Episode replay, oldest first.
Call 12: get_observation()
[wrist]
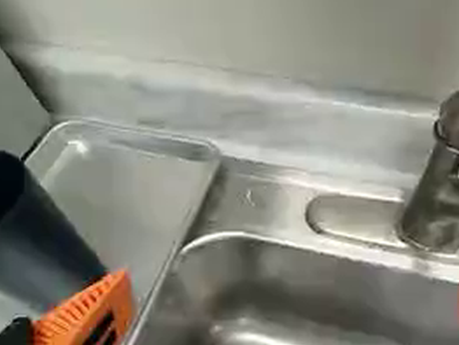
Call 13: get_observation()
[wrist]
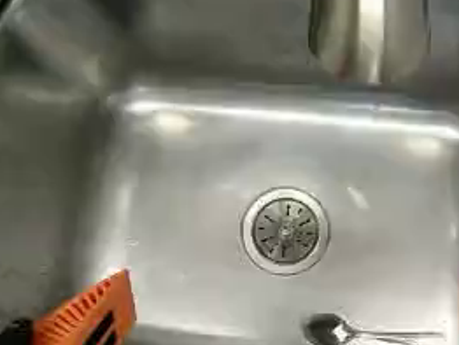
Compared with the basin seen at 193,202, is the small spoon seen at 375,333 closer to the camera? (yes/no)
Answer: yes
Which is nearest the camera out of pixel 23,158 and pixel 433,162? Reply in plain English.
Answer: Looking at pixel 23,158 and pixel 433,162, what sits nearer the lens is pixel 23,158.
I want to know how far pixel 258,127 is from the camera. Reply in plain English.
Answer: The camera's distance to pixel 258,127 comes out to 55.5 cm.
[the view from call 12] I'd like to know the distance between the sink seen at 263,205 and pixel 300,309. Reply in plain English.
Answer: As the crow flies, the sink seen at 263,205 to pixel 300,309 is 16.6 cm.
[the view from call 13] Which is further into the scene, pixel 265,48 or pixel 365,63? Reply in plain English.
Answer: In terms of distance to the camera, between pixel 265,48 and pixel 365,63 the larger belongs to pixel 265,48.
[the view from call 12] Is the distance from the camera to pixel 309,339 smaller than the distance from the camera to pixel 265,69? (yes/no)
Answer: no
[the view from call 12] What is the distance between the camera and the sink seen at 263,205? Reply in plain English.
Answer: In camera coordinates, the sink seen at 263,205 has a depth of 49.2 cm.
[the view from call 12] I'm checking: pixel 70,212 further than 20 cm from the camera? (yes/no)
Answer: yes
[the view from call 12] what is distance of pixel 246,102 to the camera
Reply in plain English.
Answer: From the lens, pixel 246,102 is about 49.3 cm away.
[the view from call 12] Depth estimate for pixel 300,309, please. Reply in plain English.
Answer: The camera is separated from pixel 300,309 by 55.1 cm.
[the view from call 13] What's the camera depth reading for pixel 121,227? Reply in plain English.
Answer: Pixel 121,227 sits 56.3 cm from the camera.
